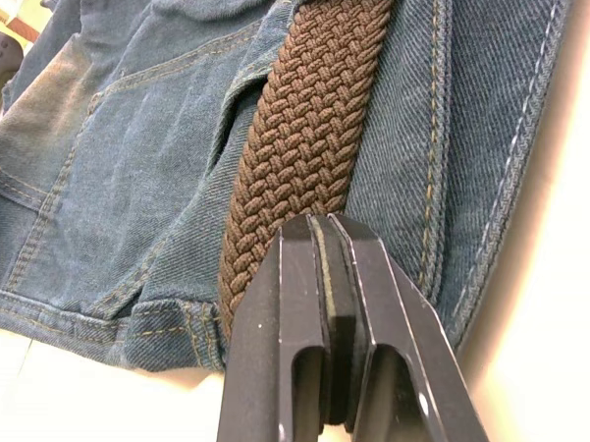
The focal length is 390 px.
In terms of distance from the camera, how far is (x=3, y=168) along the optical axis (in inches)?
9.99

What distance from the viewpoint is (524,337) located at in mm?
82

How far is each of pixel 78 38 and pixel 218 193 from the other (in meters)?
0.248

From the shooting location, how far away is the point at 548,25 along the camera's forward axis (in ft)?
0.295

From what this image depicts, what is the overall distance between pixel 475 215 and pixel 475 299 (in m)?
0.018

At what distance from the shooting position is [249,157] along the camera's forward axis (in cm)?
11.1

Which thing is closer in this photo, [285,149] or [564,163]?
[564,163]

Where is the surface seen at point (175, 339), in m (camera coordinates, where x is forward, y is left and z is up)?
(0.136, 0.042, -0.042)

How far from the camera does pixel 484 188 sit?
8.6 cm

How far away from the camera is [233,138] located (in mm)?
136

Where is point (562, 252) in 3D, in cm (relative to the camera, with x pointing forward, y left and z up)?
(8.3, -5.8, -0.7)

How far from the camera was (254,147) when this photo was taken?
0.367 ft

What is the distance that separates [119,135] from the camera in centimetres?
22.3

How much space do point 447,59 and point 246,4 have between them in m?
0.116

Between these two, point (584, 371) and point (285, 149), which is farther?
point (285, 149)

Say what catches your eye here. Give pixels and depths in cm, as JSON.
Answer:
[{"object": "belt", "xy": [309, 122], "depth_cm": 11.0}]

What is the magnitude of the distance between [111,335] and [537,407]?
0.496ft

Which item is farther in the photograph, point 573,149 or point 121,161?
point 121,161
